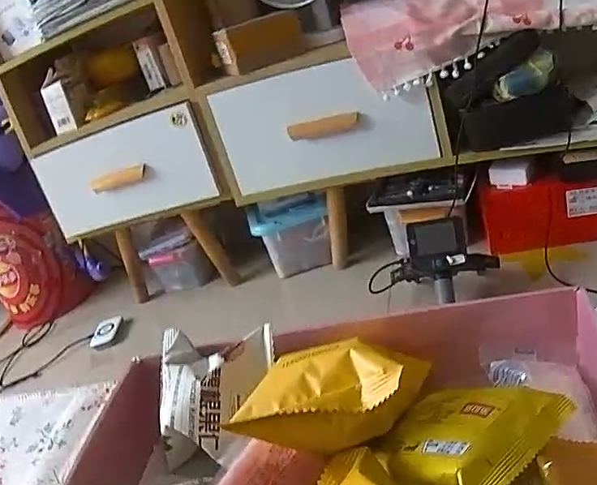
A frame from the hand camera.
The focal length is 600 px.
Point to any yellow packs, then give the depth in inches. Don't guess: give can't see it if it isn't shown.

(328, 395), 9 inches

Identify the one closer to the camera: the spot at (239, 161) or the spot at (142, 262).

spot at (239, 161)

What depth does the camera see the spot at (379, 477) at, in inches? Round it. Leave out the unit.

8

